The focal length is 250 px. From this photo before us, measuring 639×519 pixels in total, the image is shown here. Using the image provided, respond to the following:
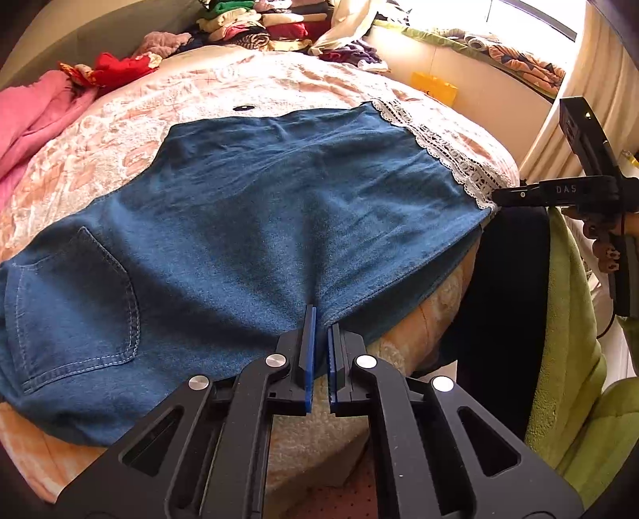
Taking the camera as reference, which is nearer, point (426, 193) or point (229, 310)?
point (229, 310)

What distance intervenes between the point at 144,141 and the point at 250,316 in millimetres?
276

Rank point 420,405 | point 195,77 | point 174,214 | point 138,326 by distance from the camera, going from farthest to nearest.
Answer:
point 195,77 > point 174,214 > point 138,326 > point 420,405

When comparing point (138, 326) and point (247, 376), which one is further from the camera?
point (138, 326)

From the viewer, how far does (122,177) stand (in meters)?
0.187

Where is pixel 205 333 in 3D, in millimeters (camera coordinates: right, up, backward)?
(-59, -41, -114)

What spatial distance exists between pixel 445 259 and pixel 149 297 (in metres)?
0.200

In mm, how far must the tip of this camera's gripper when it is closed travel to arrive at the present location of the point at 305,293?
16

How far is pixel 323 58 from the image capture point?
1206 millimetres

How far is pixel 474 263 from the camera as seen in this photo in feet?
0.774

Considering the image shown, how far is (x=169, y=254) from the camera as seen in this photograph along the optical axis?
0.422 ft

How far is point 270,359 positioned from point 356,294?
71 millimetres

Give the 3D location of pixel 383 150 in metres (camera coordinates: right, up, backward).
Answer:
(0.061, 0.100, -0.215)

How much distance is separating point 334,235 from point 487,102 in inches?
65.22

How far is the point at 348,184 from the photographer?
0.612 ft

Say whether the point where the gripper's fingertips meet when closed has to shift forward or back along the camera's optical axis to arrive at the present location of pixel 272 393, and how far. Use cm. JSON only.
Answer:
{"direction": "back", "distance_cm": 6.5}

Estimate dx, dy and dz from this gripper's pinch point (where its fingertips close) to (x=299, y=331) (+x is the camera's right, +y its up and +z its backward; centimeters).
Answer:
(-0.8, 0.4, 3.3)

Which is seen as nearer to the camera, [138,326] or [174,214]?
[138,326]

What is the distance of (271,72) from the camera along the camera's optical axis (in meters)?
0.428

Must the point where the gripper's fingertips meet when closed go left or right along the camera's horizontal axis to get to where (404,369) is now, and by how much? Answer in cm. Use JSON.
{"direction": "right", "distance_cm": 6.4}

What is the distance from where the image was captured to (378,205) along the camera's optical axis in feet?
0.593

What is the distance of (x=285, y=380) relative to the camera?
2.79 inches

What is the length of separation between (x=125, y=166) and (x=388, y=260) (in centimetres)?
28.0

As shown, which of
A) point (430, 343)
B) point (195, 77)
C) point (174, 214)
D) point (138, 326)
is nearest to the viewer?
point (138, 326)

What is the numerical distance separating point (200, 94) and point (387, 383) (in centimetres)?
47.5

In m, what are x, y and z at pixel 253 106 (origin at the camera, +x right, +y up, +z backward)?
(-0.093, 0.210, -0.294)

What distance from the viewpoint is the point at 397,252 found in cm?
15.6
